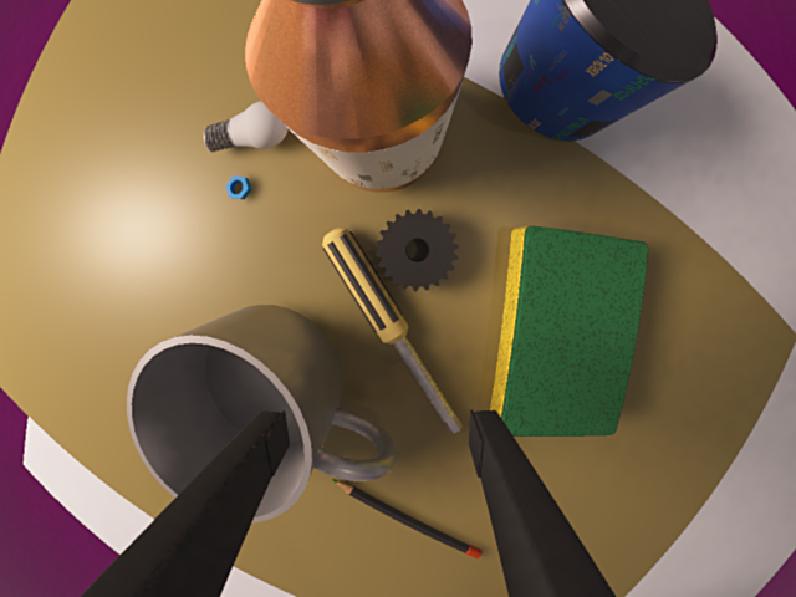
L/R offset from the jaws to the pencil seen at (409, 520): 1.3 cm to the right
TCP delta to the bulb seen at (246, 129): 7.5 cm to the left, 11.5 cm up and 9.1 cm forward
left or right from the jaws to the sponge seen at (567, 331): right
